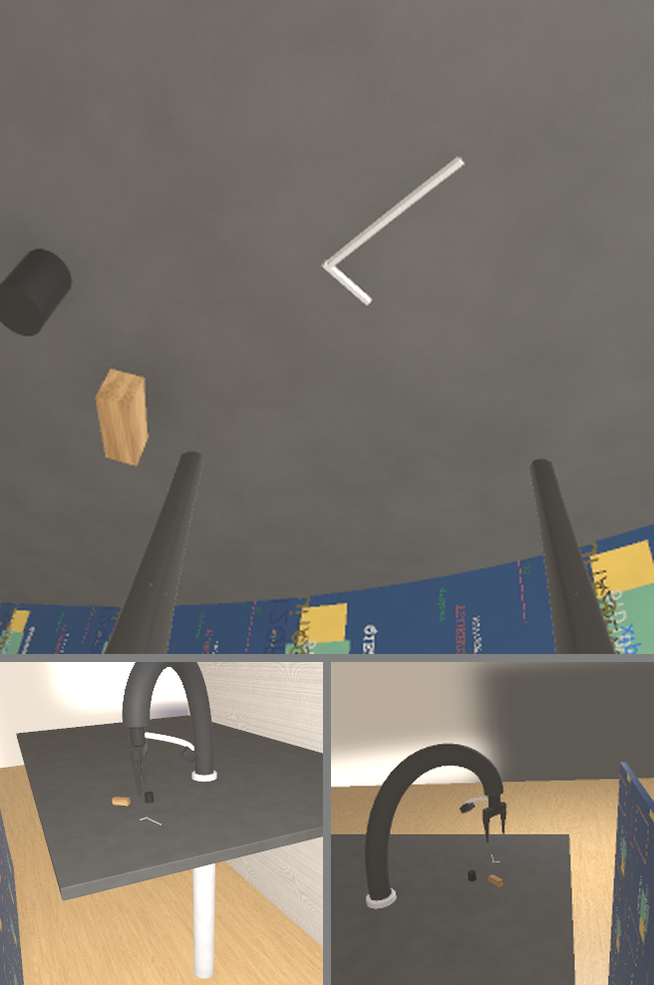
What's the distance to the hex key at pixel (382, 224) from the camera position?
0.192 metres
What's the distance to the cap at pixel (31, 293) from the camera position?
0.201 metres
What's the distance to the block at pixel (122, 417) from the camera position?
0.252 metres
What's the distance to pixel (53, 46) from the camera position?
0.161 metres
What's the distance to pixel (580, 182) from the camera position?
0.174 metres
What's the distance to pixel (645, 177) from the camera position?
0.168 metres
